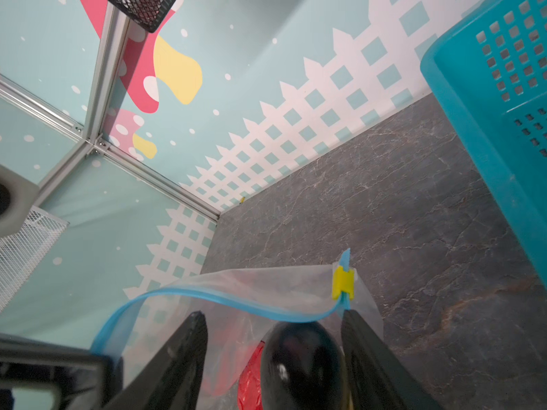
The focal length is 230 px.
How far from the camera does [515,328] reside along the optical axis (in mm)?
179

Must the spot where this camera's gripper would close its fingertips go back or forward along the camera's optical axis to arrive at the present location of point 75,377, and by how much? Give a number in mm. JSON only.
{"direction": "back", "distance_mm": 18}

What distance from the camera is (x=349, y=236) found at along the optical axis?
13.25 inches

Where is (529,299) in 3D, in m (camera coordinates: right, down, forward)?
(0.199, 0.068, 0.180)

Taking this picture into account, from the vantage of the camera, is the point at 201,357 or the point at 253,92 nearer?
the point at 201,357

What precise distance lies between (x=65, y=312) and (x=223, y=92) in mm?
582

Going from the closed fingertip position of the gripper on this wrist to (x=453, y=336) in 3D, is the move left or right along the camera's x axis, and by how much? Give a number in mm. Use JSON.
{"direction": "right", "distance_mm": 158}

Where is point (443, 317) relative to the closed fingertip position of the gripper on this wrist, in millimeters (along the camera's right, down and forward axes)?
(157, 50, 118)

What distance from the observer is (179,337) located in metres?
0.083

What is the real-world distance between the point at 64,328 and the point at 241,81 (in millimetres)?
635

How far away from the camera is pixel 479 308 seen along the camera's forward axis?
0.652ft

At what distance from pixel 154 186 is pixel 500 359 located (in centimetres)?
80.2

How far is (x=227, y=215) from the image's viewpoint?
2.389 ft

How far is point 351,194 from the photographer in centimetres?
37.1

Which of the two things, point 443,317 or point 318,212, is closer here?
point 443,317

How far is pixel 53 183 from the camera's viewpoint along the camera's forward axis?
557 mm

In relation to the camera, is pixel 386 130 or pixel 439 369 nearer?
pixel 439 369

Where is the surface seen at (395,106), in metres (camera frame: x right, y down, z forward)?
(0.226, -0.173, 0.417)

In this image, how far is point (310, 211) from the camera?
0.430 metres

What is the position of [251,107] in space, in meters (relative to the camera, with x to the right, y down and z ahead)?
(-0.046, -0.198, 0.486)

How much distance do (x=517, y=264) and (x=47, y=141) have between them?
907 mm

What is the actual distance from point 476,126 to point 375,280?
0.180 metres

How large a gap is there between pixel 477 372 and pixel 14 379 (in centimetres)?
27.5

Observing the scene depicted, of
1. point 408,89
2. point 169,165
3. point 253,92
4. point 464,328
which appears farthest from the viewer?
point 169,165

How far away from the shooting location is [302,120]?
48.3 cm

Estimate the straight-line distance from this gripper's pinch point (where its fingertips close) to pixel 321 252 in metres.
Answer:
0.279

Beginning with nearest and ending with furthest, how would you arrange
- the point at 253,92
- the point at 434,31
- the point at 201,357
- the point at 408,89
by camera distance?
the point at 201,357, the point at 434,31, the point at 408,89, the point at 253,92
